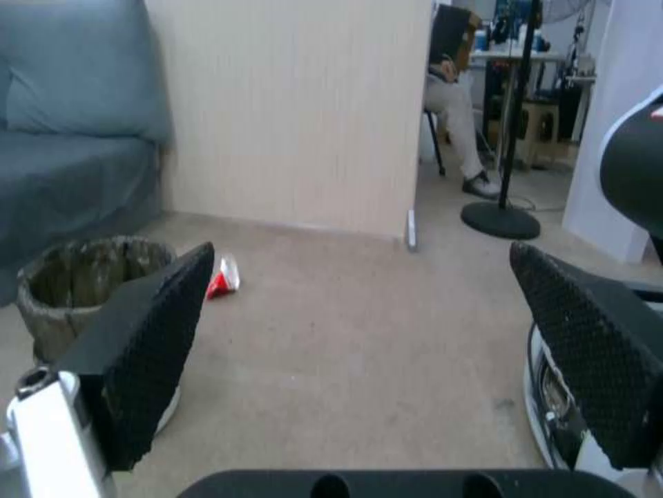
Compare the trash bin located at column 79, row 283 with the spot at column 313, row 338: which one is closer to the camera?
The trash bin located at column 79, row 283.
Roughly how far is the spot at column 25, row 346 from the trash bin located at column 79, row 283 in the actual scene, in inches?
About 12.9 in.
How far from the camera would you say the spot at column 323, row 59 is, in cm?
About 142.7 cm.
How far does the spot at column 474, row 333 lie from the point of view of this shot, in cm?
About 99.6 cm.
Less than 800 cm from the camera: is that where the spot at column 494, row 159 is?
Yes.
